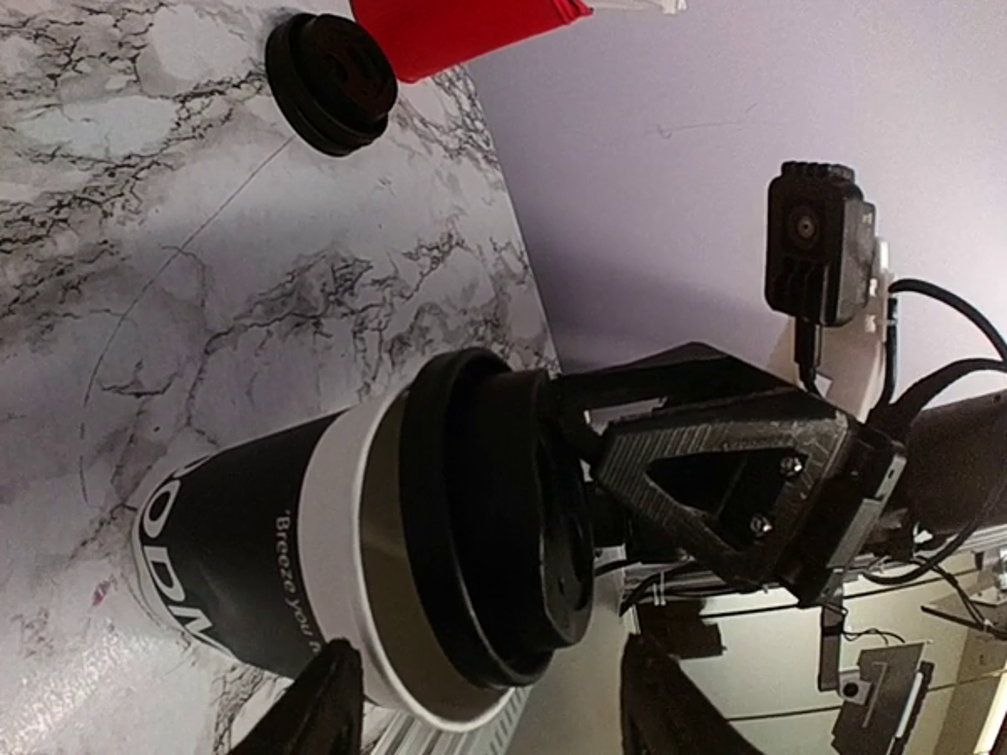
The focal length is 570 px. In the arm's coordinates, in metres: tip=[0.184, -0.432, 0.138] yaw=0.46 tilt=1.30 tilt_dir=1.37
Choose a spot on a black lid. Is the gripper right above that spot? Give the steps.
Black lid: at (332, 77)
Where the gripper would land: (380, 657)
Gap right in the picture ≈ 0.028 m (measured parallel to the ground, though from here the point appears left of the landing spot)
Gap up in the picture ≈ 0.259 m
Picture right, in the arm's axes = (cos(yaw), sin(yaw)) = (cos(0.46), sin(0.46)) = (0.896, 0.444)
Picture up, in the arm's axes = (-sin(yaw), cos(yaw)) = (-0.444, 0.896)
Move = gap right × picture right + gap up × picture up = 0.028 × (0.896, 0.444) + 0.259 × (-0.444, 0.896) = (-0.090, 0.244) m
Target = tip + move = (0.184, -0.432) + (-0.090, 0.244) = (0.094, -0.188) m
Length of the move = √((-0.090)² + 0.244²) = 0.260 m
Lined up (within 0.02 m)? 0.260 ≥ 0.02, so no
